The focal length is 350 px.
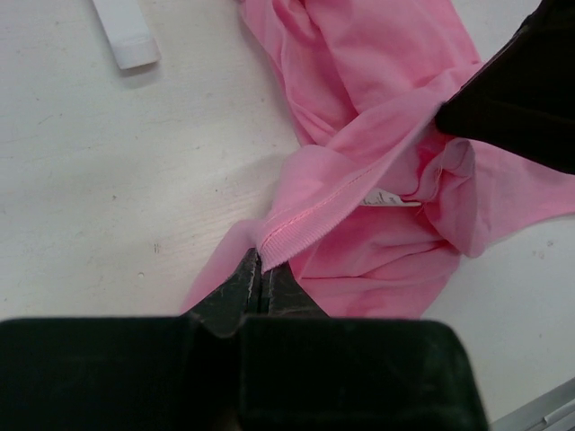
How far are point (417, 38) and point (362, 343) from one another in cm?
30.1

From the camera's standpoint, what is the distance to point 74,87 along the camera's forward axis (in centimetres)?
24.8

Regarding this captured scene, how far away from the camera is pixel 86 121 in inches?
9.66

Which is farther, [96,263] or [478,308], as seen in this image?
[478,308]

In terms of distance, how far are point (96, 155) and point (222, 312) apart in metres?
0.21

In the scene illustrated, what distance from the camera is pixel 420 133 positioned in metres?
0.20

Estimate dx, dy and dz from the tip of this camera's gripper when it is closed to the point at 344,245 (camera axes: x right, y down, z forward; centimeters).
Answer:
(4.9, 0.2, 9.4)

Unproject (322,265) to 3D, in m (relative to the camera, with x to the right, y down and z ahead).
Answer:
(0.028, 0.032, 0.240)

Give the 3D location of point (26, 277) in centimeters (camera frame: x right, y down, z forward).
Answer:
(-16.0, 3.7, 21.9)

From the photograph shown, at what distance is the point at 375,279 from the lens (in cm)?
25.0

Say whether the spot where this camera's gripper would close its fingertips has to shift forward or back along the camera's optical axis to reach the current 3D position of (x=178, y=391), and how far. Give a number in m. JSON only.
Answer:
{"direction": "back", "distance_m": 0.112}

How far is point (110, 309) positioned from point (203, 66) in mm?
189

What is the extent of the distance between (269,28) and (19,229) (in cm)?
22.0

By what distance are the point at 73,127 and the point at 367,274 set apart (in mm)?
230

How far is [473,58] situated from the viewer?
324 mm

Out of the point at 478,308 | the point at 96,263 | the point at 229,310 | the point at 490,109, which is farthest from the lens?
the point at 478,308

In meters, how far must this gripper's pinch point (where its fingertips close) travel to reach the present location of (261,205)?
0.12

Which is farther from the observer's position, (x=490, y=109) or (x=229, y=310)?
(x=490, y=109)

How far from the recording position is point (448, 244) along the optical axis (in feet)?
0.88

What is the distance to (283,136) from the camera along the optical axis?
0.28m

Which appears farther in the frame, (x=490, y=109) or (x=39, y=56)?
(x=39, y=56)

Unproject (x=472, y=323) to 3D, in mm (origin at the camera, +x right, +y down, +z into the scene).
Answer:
(152, 83, 278)

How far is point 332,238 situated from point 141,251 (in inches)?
5.13

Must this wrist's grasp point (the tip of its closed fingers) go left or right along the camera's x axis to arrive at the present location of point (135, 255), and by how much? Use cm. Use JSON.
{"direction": "left", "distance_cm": 9.2}

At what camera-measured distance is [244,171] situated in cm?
26.3

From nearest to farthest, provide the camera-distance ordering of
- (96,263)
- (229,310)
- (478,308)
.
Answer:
(229,310) < (96,263) < (478,308)

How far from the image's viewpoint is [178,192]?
0.818 ft
